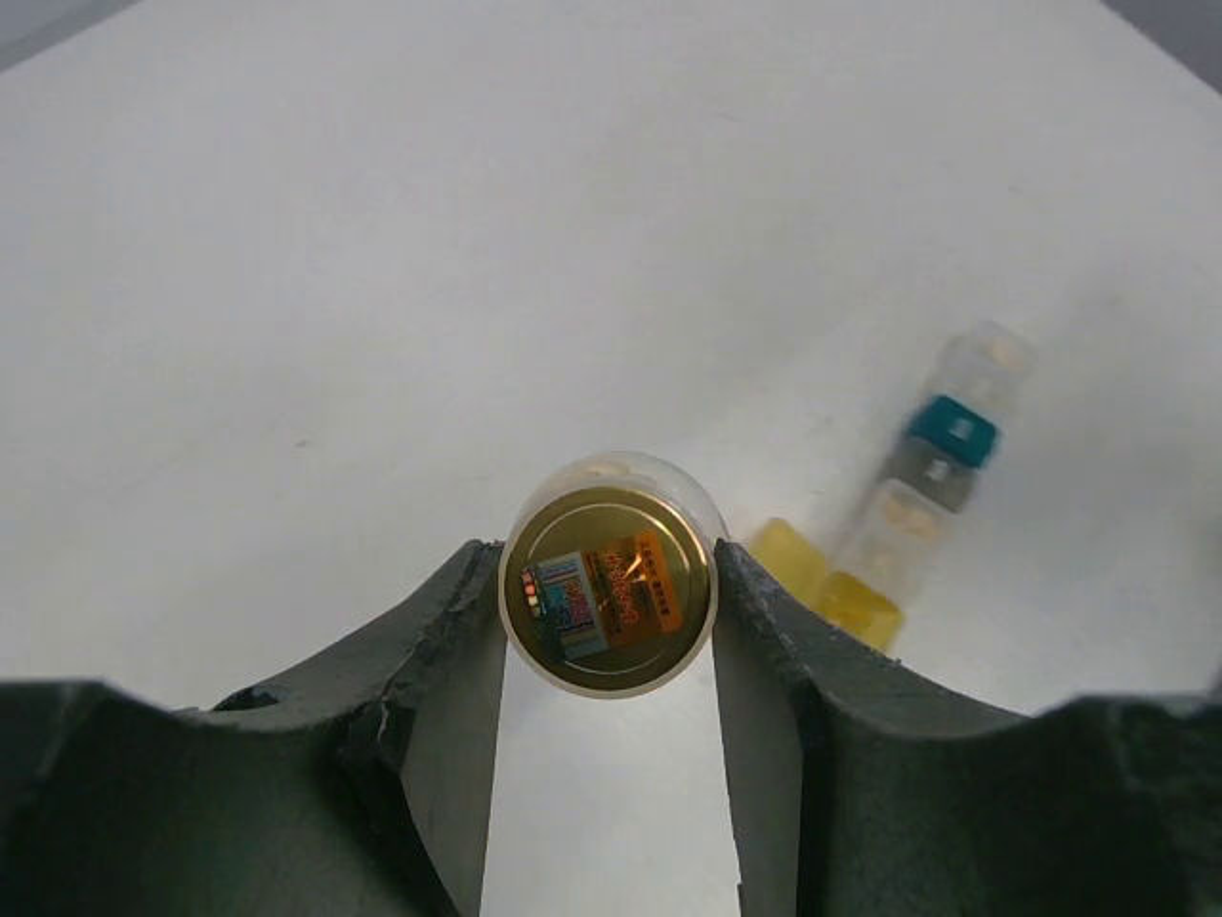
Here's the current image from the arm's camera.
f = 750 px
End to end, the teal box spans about 4.1 cm.
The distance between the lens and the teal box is 38.9 cm.
